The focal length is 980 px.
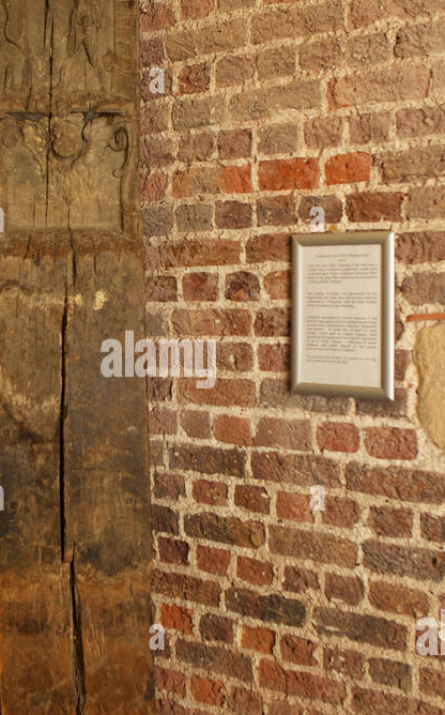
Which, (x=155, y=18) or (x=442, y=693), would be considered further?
(x=155, y=18)

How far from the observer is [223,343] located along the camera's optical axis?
8.64 feet

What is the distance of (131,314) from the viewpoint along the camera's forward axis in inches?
100

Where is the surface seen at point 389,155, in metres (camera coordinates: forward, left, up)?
(2.33, -0.39, 0.46)

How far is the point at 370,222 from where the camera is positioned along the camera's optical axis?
236 centimetres

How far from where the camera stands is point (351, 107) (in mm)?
2393

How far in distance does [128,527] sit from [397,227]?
1.01 metres

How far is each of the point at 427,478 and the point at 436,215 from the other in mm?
598

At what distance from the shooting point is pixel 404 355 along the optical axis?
90.7 inches

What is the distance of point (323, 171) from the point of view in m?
2.43

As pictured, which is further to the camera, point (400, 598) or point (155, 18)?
point (155, 18)

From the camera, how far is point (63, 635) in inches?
98.6

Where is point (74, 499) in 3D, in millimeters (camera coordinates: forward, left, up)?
(2501, 383, -367)

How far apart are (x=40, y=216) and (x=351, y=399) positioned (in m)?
0.91

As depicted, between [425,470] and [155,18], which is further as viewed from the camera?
[155,18]

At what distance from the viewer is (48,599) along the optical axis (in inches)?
98.4

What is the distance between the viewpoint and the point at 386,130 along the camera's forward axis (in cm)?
233

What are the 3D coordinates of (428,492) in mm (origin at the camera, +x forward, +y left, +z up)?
(2284, -473, -314)

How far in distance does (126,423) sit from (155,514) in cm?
39

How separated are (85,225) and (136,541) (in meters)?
0.83

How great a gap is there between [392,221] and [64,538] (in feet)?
3.72
